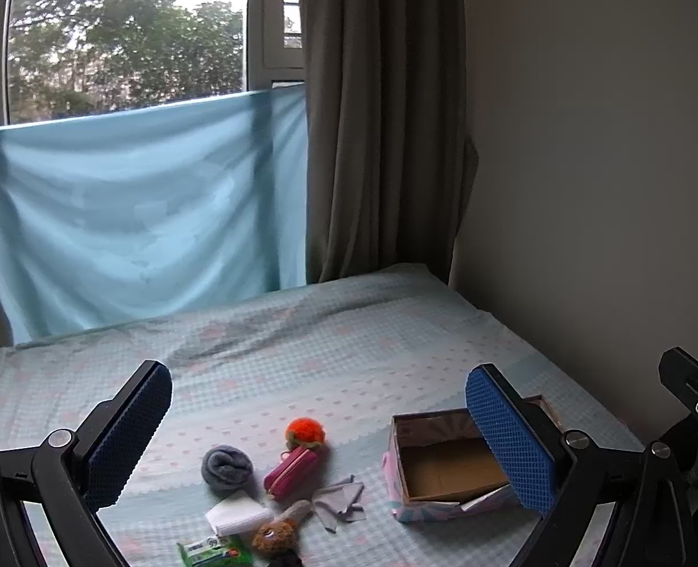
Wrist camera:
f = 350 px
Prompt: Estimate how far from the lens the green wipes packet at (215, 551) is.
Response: About 37.7cm.

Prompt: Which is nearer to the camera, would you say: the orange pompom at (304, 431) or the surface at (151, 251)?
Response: The orange pompom at (304, 431).

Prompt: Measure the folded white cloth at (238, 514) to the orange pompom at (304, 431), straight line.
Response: About 18.8cm.

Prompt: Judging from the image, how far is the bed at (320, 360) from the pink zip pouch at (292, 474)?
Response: About 32.2cm.

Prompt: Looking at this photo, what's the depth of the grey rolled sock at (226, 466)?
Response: About 49.1cm.

